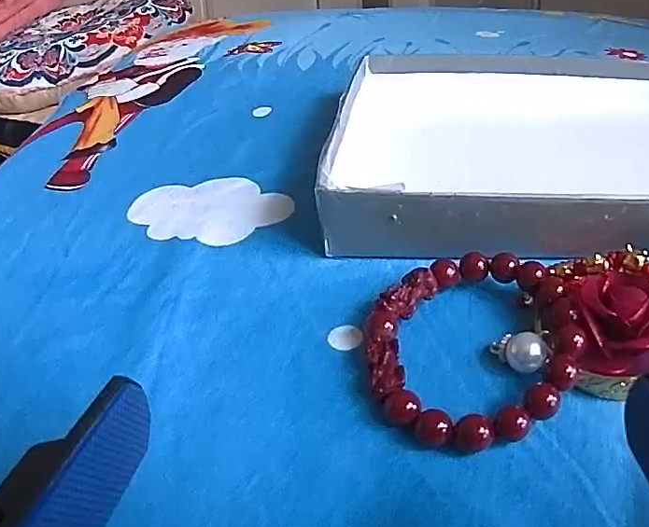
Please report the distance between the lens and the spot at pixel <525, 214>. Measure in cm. In this image, the depth of the spot at pixel <525, 214> is roughly 21.2 centimeters.
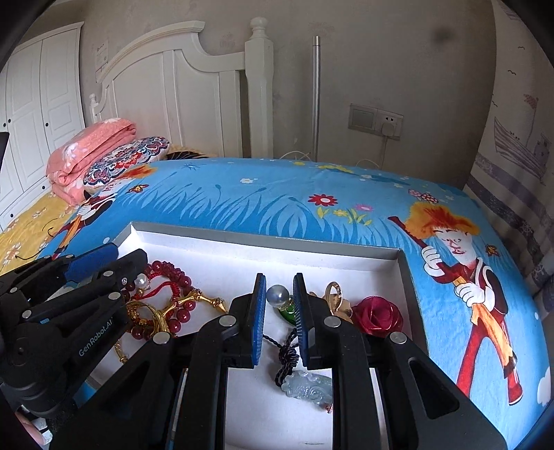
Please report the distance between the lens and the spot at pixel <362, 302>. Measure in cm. In this image, the depth of the spot at pixel <362, 302> is roughly 14.4 centimeters.
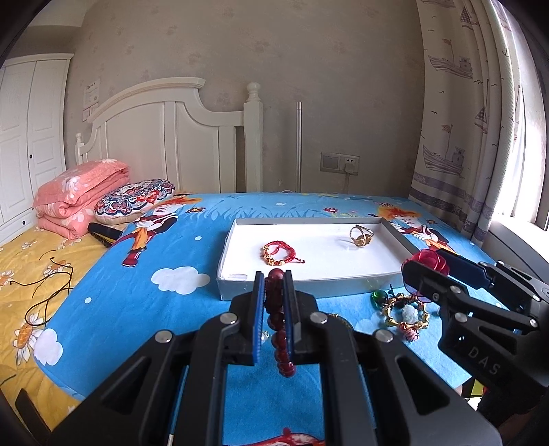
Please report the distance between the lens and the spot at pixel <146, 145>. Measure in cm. In this image, the depth of the spot at pixel <146, 145> is roughly 95.5 centimeters.
